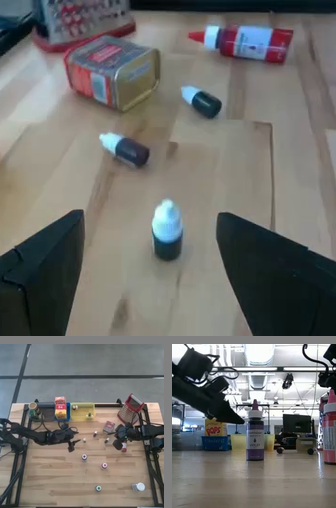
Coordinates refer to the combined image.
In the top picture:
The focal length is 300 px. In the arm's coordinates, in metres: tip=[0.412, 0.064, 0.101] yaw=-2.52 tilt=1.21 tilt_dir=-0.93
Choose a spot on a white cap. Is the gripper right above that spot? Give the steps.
White cap: at (167, 230)
Going straight down, the gripper lands at: (153, 327)
Gap right in the image ≈ 0.011 m
Gap up in the image ≈ 0.038 m
Image right, in the arm's axes = (cos(yaw), sin(yaw)) = (cos(-2.52), sin(-2.52)) = (-0.813, -0.582)
Image up, in the arm's axes = (-sin(yaw), cos(yaw)) = (0.582, -0.813)
Move = gap right * image right + gap up * image up = 0.011 * (-0.813, -0.582) + 0.038 * (0.582, -0.813) = (0.013, -0.037) m
Target = tip + move = (0.412, 0.064) + (0.013, -0.037) = (0.425, 0.027) m
Length of the move = sqrt(0.013^2 + (-0.037)^2) = 0.039 m
Lined up (within 0.02 m)? 0.039 >= 0.02, so no
